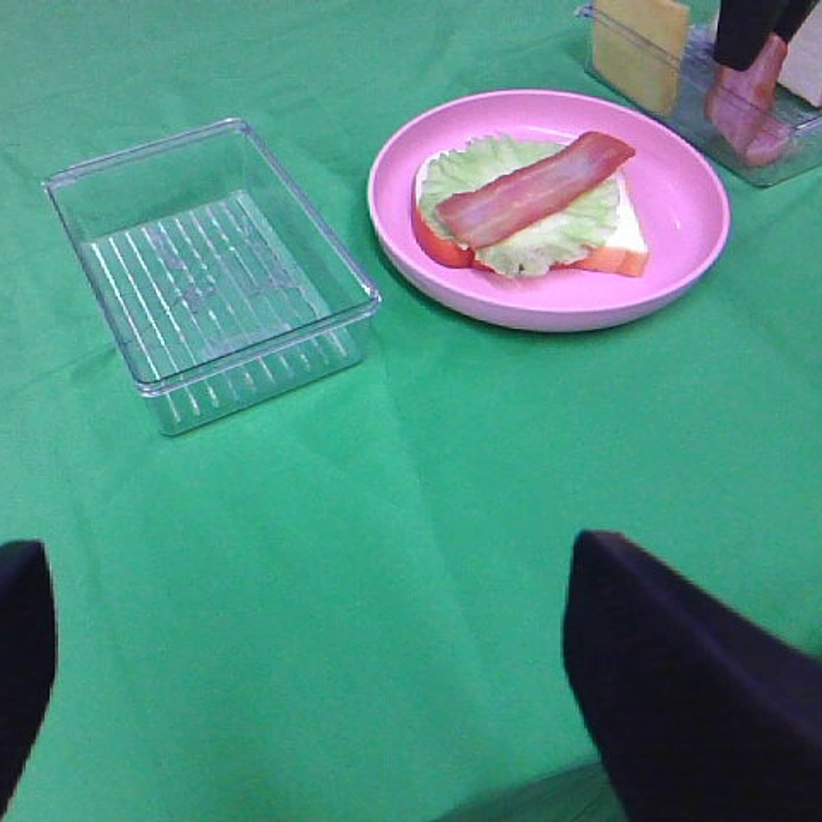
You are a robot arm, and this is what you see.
how far is the hand from the strip located at <483, 214> at the finger tips -> 41.3 centimeters
The lettuce located at <562, 238>, left or right of the fingertips, and how much? -> Right by 15.4 centimeters
